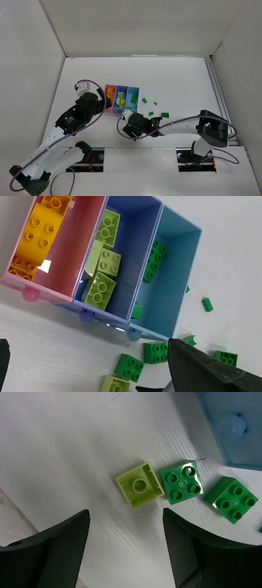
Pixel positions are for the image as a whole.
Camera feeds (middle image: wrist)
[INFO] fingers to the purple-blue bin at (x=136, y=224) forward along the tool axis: 258 millimetres
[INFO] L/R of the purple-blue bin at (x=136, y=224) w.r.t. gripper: right
